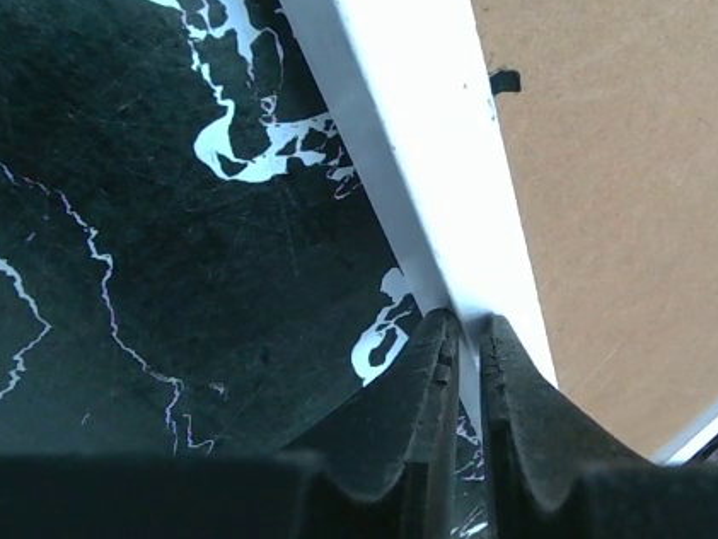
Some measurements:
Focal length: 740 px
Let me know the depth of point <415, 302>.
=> Close to 17.2cm.
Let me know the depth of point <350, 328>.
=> Close to 16.6cm.
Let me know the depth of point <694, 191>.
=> Close to 16.4cm.
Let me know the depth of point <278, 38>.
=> Close to 11.5cm.
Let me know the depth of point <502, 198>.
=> Close to 12.7cm.
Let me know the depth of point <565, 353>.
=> Close to 17.9cm.
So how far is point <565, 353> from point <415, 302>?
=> Looks like 4.1cm.
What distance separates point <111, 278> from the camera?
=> Roughly 12.7cm.
